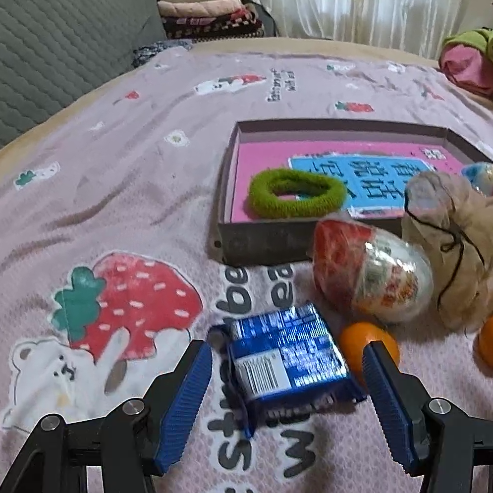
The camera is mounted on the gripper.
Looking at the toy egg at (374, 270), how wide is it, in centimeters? 5.1
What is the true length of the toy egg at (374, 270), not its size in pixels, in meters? 0.073
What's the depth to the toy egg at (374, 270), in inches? 6.2
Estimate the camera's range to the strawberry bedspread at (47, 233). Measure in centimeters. 22.7
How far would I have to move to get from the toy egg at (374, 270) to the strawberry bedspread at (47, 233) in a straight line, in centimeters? 29.0
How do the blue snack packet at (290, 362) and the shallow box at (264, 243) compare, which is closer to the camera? blue snack packet
